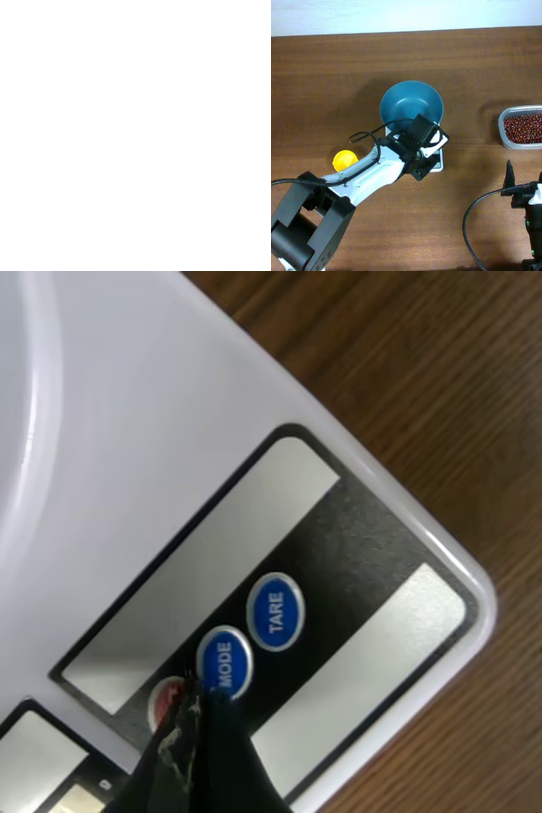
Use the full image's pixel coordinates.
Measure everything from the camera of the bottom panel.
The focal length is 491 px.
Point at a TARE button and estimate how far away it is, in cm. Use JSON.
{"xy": [274, 610], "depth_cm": 9.5}
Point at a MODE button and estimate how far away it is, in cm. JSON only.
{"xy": [224, 661], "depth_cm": 9.7}
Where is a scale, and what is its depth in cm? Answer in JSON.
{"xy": [182, 438], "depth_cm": 9.1}
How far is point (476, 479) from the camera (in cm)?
11.0
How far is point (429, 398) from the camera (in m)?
0.109
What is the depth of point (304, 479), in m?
0.092
